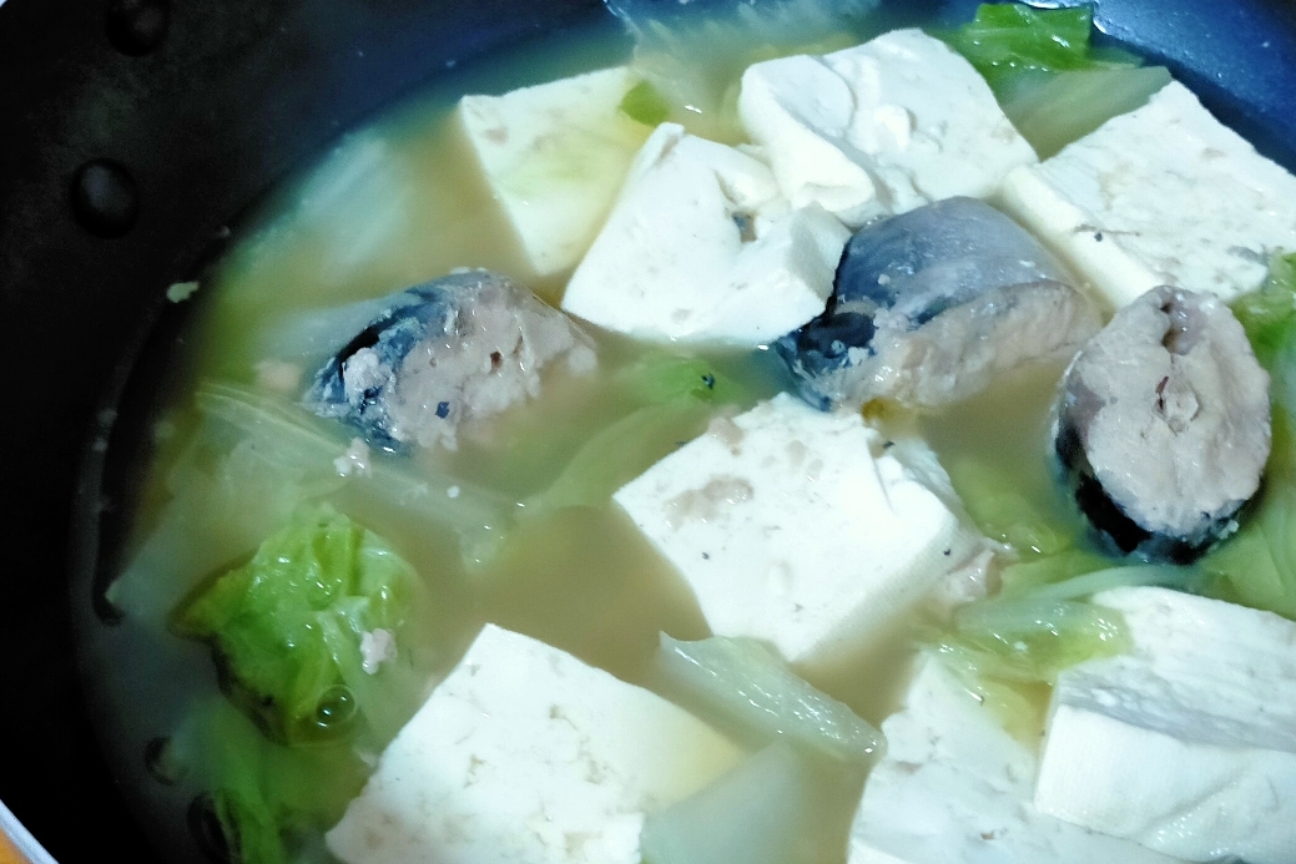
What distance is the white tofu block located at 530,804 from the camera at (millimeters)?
The depth at the white tofu block located at 530,804 is 265 mm.
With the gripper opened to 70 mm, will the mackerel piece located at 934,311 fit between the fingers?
Yes
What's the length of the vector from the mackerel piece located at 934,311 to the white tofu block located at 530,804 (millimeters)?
Measured point to point, the mackerel piece located at 934,311 and the white tofu block located at 530,804 are 102 mm apart.
